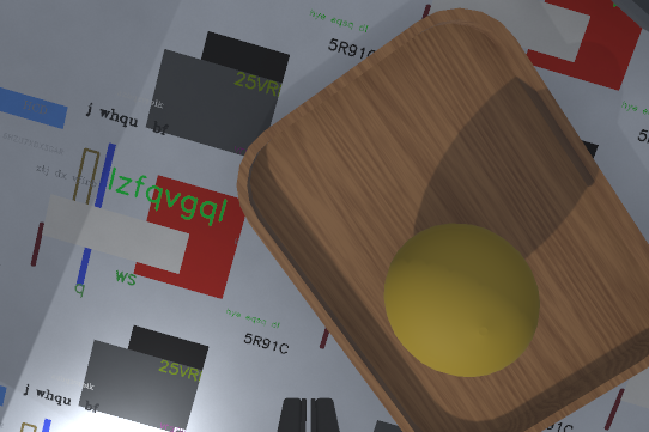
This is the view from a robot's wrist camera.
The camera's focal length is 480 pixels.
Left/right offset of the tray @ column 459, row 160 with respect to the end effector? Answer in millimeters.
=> Right by 76 mm.
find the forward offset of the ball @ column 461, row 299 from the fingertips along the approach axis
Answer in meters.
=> About 0.072 m.
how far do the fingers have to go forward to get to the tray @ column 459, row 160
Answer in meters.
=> About 0.133 m.
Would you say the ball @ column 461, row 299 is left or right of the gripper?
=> Right.
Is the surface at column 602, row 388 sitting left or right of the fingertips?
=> Right.
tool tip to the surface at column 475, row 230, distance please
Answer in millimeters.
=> About 123 mm.
